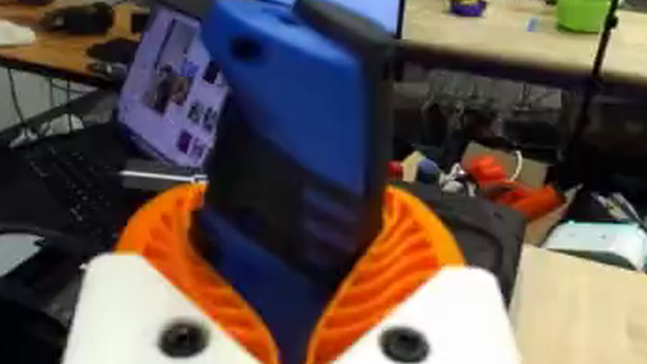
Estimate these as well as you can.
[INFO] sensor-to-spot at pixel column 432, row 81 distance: 3.39 m
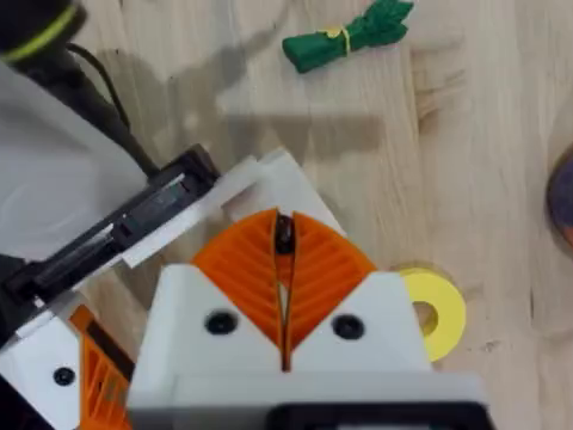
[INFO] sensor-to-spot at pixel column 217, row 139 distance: 0.37 m
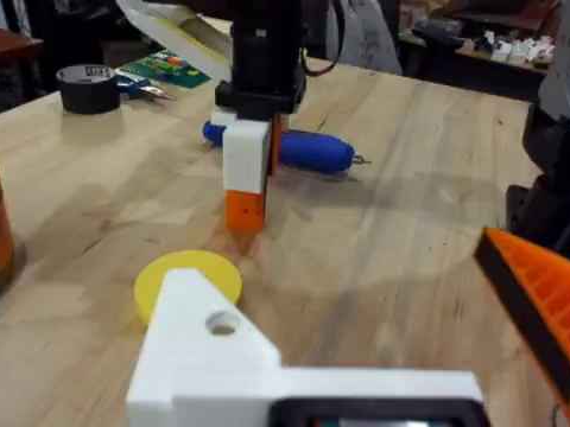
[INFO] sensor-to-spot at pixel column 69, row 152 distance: 0.55 m
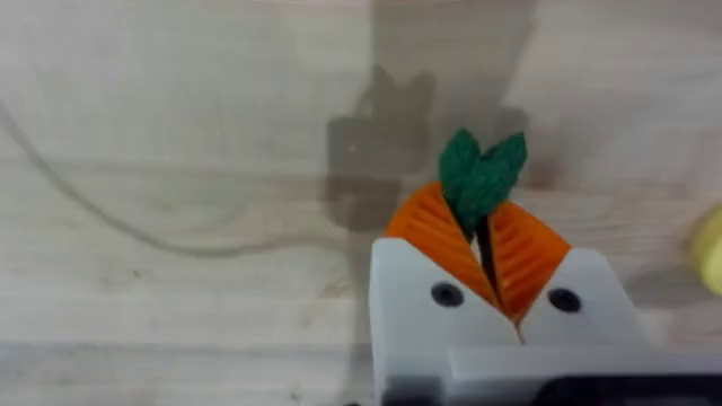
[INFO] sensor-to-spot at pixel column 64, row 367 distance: 0.27 m
